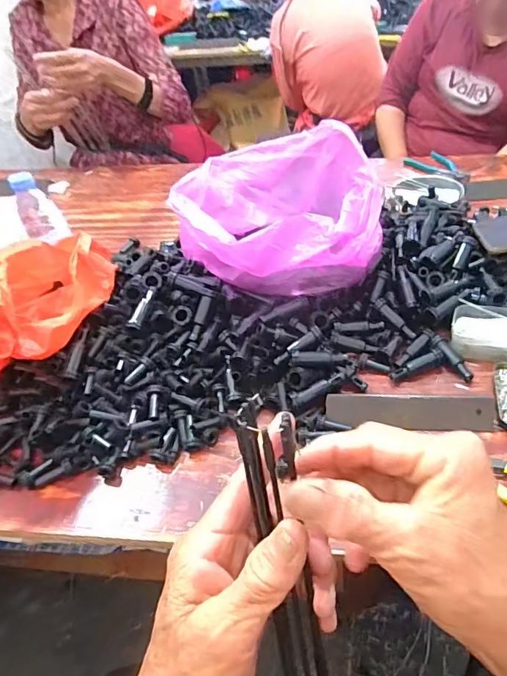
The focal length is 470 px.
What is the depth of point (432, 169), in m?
0.96
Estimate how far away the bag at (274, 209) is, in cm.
61.1
